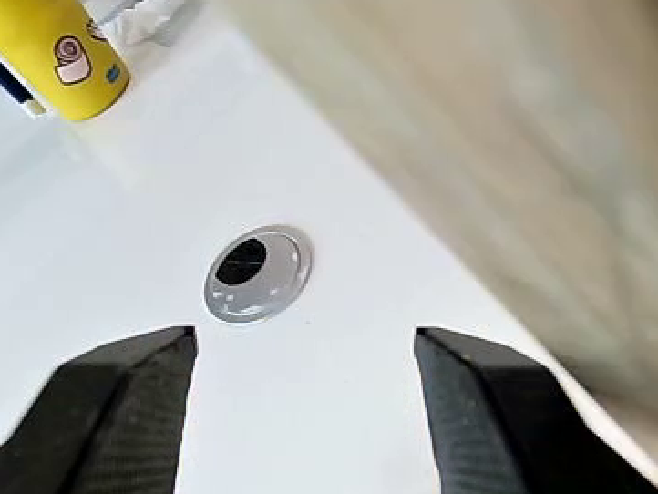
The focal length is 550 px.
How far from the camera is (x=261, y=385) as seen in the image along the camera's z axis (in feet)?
0.754

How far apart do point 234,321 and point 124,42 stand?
0.361 meters

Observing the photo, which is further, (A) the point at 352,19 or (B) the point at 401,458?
(B) the point at 401,458

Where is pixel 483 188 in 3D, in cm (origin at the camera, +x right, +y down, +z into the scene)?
(1.7, -0.6, 6.2)

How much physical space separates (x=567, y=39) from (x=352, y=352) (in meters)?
0.185

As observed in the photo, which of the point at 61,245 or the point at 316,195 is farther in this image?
the point at 61,245

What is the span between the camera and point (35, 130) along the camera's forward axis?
1.608 ft

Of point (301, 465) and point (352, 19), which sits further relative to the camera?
point (301, 465)

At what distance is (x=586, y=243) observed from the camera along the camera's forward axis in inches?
2.53

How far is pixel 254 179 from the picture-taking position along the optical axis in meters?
0.319

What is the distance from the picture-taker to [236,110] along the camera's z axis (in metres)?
0.371

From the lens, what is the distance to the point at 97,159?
0.409m

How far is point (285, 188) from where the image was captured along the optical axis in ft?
0.996

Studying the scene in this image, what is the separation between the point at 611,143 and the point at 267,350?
7.96 inches

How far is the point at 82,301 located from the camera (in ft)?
1.030

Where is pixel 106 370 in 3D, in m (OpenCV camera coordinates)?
(-0.031, 0.017, 0.073)

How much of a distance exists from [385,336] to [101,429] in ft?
0.547
